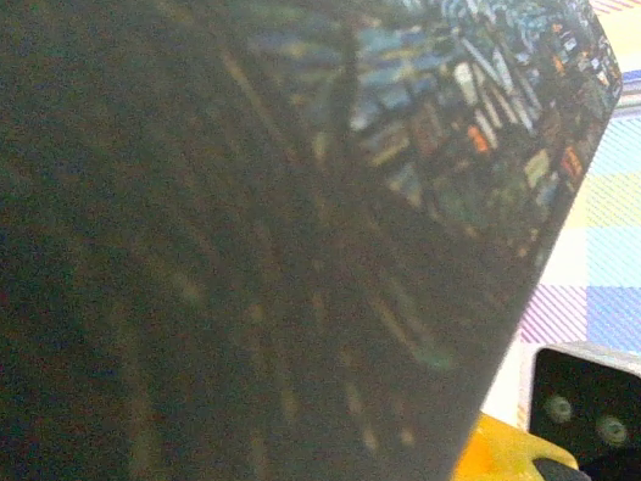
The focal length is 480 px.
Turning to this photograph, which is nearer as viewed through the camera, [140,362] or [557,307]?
[140,362]

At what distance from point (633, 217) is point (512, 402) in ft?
1.069

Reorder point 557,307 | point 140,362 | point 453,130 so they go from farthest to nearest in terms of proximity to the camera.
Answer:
point 557,307 → point 453,130 → point 140,362

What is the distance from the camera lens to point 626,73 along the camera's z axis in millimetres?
681

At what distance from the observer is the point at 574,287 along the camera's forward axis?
2.232 ft

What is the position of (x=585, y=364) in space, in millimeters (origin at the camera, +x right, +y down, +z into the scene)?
(89, 42, 158)

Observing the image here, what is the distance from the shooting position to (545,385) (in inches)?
6.64

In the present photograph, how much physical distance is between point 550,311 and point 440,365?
716mm

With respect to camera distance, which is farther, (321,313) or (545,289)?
(545,289)

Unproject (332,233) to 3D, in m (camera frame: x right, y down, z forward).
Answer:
(0.001, -0.001, 0.048)

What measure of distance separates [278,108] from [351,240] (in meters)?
0.015

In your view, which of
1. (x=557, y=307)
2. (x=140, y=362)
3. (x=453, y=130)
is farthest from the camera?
(x=557, y=307)

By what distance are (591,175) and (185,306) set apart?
0.810 m

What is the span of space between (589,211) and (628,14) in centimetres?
27.3

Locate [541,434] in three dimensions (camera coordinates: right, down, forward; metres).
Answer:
(0.079, 0.069, 0.170)

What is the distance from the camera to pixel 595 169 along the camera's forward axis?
719 millimetres

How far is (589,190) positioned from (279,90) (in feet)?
2.586

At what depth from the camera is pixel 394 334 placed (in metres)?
0.050

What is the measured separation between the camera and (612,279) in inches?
25.87

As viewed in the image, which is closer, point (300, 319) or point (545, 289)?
point (300, 319)

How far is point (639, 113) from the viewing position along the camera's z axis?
0.706 meters

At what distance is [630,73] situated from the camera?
679mm

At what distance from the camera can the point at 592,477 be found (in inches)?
6.07
